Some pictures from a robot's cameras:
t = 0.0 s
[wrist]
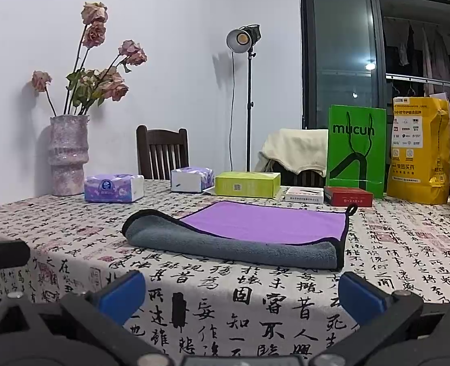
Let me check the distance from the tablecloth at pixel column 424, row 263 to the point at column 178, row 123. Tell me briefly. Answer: Around 153.2 cm.
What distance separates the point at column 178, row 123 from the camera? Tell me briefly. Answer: About 169.0 cm from the camera.
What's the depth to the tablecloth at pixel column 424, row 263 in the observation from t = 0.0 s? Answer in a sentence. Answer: It's 32.1 cm away.
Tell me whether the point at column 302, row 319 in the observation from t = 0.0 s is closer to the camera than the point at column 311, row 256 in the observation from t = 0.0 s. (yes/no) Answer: yes
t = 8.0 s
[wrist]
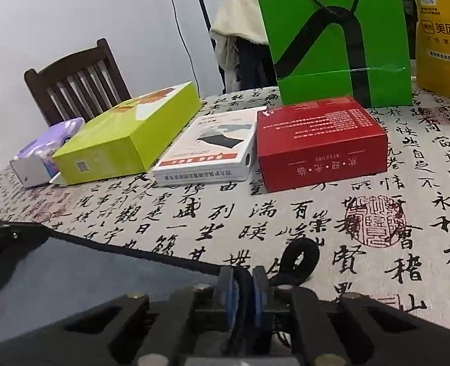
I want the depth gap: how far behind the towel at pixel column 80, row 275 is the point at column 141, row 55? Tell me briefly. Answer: Something like 114.7 cm.
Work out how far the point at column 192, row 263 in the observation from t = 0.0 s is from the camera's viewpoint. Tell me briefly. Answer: Roughly 35.0 cm.
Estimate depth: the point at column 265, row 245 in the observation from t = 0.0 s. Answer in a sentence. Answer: It's 35.4 cm away.
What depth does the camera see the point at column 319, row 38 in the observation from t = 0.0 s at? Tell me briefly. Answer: Looks like 224.2 cm.
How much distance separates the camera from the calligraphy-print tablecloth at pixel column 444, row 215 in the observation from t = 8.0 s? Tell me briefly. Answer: Looks like 16.7 cm.
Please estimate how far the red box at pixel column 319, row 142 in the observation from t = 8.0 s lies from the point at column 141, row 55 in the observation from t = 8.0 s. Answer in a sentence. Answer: They're about 135.2 cm apart.
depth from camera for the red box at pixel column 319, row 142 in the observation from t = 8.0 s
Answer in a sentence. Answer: That's 22.7 cm.
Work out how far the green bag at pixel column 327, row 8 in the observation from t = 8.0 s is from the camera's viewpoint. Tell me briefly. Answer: Roughly 28.9 cm.
